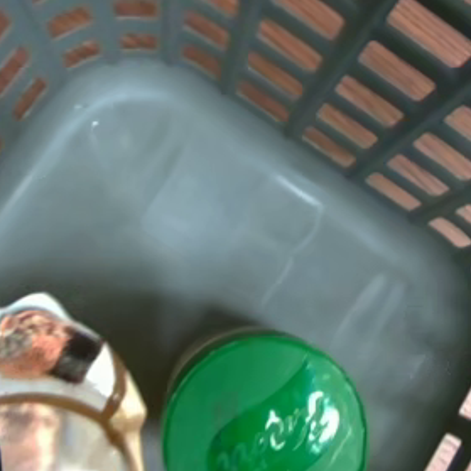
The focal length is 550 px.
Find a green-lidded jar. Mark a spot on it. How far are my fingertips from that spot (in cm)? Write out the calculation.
Where the fingertips would meet: at (245, 459), depth: about 9.5 cm
Green-lidded jar: at (265, 429), depth: about 17.0 cm
Forward = object depth - fingertip depth = 17.0 - 9.5 = 7.5 cm
Right of the fingertips: about 0.6 cm
Down from the fingertips: about 1.7 cm
Total distance = sqrt(forward^2 + right^2 + down^2) = sqrt(7.5^2 + 0.6^2 + 1.7^2) = 7.7 cm
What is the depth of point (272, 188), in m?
0.264
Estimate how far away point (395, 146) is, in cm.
21.1
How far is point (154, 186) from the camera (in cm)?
25.7
